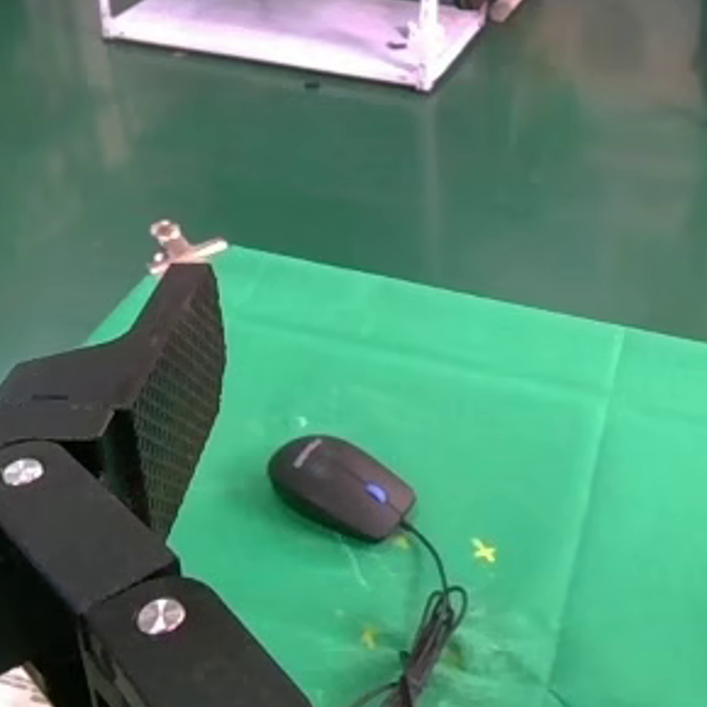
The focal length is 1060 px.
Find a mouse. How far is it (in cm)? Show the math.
Pixel: (335, 483)
Edge pixels: (275, 454), (404, 518)
Size in the image = √((404 − 275)² + (518 − 454)²) = 144 px
True size ≈ 9.5 cm
Depth = focal length × true size / size in the image = 1060 × 9.5 / 144 = 69.9 cm
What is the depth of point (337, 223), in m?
2.19
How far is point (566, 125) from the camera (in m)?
2.56
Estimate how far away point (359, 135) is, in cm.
247.8
